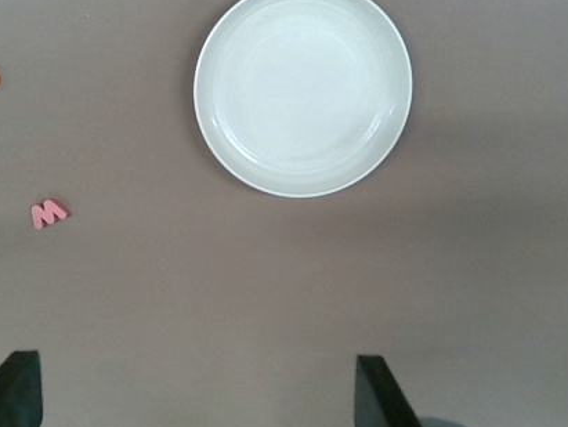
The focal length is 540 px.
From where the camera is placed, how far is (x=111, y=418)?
0.622 metres

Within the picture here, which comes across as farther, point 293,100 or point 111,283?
point 111,283

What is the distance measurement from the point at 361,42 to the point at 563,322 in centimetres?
38.5

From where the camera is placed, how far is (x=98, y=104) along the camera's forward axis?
1.610ft

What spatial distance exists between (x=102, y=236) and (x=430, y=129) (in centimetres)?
34.5

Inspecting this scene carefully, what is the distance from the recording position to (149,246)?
1.798ft

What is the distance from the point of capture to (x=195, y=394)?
618 millimetres

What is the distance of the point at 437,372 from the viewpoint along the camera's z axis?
63.1 cm

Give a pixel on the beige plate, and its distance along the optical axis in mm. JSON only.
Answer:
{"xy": [304, 89], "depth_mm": 499}

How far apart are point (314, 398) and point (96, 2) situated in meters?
0.483

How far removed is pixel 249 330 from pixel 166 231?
0.477 ft

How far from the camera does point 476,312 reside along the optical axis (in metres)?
0.607

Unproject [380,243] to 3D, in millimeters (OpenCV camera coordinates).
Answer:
(99, 30, 568)

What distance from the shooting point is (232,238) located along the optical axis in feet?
1.812

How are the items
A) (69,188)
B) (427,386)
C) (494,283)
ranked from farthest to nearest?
1. (427,386)
2. (494,283)
3. (69,188)

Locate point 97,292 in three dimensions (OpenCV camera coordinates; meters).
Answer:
(-0.199, 0.084, 0.562)

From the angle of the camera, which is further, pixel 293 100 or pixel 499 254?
pixel 499 254

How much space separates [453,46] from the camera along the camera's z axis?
502 millimetres
